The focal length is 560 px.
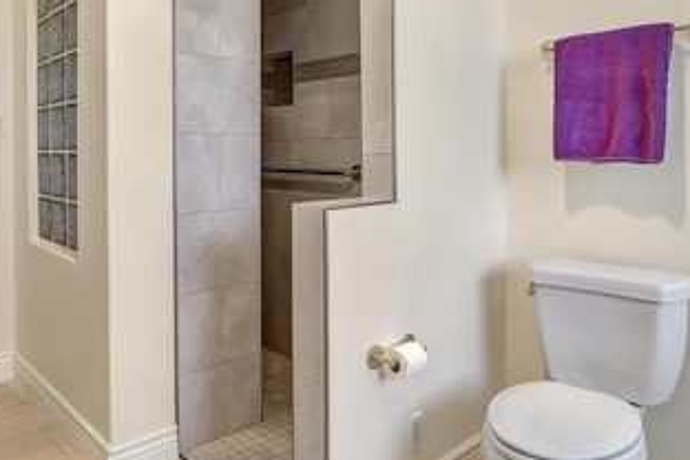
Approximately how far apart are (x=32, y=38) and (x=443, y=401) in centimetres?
231

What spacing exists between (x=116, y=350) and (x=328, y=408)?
2.76 feet

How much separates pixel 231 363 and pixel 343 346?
2.95 ft

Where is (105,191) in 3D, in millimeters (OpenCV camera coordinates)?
(-832, -138, 1853)

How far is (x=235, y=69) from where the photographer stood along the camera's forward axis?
213cm

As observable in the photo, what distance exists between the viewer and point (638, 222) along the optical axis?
6.07 ft

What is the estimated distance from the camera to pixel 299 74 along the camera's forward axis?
2.91 meters

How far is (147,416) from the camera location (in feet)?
6.70

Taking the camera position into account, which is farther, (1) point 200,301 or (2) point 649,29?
(1) point 200,301

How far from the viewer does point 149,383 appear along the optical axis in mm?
2039

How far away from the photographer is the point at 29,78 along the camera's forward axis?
241cm

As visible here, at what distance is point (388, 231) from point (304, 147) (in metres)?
1.41

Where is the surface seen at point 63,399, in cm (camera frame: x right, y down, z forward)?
(-114, 67, 226)

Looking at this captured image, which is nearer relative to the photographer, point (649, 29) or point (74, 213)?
point (649, 29)

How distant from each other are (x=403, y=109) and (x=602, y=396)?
0.94m

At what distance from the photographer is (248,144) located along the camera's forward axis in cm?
223

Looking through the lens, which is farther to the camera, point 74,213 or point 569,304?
point 74,213

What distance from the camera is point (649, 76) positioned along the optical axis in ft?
5.56

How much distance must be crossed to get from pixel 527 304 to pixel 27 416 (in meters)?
2.09

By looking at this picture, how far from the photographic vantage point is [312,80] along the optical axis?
2848 millimetres

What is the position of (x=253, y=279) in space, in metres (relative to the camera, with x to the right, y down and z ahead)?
(-0.39, 0.19, 2.32)
